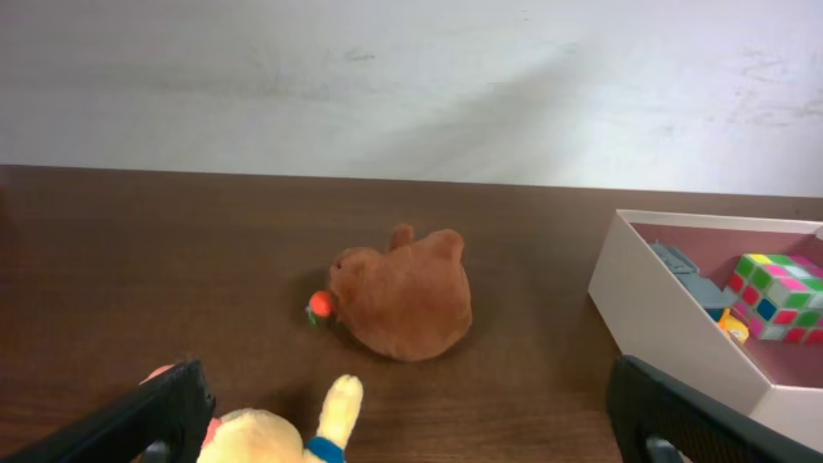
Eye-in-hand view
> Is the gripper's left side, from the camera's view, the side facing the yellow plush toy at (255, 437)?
yes
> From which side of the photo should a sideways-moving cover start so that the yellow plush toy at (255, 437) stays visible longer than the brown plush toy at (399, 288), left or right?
right
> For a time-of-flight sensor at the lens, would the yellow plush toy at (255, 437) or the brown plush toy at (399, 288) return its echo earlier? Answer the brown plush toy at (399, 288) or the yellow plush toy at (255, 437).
the yellow plush toy
